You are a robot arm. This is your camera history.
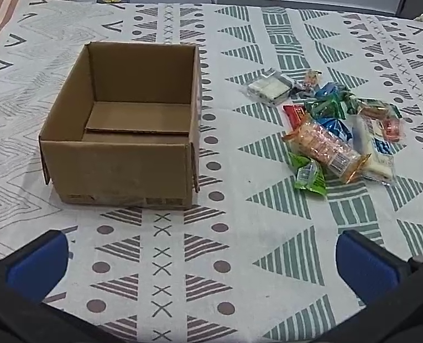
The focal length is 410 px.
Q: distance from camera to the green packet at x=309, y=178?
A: Around 47.6 cm.
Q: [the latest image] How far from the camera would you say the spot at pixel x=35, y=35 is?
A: Around 72.4 cm.
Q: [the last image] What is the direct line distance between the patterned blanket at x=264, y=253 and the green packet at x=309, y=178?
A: Around 10.7 cm.
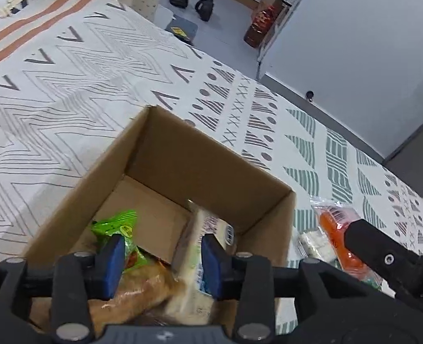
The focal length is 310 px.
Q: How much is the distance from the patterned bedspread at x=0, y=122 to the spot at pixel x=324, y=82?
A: Around 157.9 cm.
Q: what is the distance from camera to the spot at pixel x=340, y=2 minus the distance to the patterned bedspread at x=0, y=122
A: Around 95.9 cm.
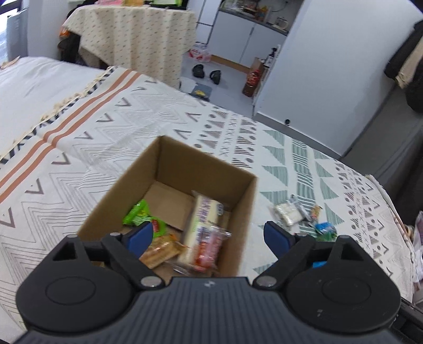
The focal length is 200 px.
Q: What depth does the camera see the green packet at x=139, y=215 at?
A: Around 25.7 cm.
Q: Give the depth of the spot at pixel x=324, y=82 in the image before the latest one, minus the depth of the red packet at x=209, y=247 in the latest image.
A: 132.0 cm.
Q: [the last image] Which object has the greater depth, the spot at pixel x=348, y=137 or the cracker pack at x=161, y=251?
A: The spot at pixel x=348, y=137.
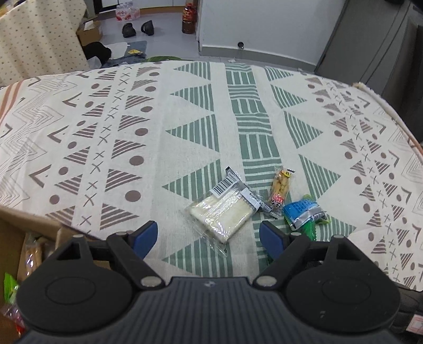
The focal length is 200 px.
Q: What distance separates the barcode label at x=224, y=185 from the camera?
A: Around 21.1 cm.
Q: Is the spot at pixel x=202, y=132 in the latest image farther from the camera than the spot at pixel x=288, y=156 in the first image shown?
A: No.
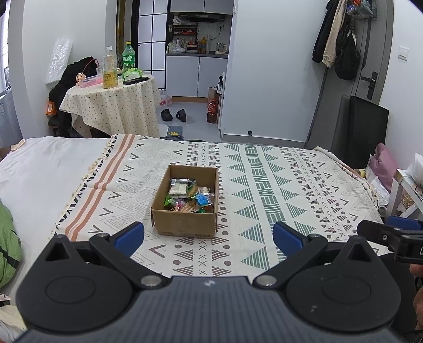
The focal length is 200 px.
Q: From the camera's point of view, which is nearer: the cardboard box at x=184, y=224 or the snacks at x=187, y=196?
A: The cardboard box.
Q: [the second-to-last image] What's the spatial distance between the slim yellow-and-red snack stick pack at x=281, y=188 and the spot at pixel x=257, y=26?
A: Around 133.6 cm.
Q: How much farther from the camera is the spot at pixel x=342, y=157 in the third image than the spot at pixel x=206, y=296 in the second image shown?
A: 130.0 cm.
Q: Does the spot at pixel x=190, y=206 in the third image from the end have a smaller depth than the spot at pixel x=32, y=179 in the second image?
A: No.
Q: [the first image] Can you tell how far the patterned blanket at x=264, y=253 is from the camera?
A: Around 43.2 cm.
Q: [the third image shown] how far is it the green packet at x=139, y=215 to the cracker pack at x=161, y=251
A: Around 6.5 cm.
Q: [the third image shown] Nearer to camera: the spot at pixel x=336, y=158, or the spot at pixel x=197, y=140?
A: The spot at pixel x=197, y=140.
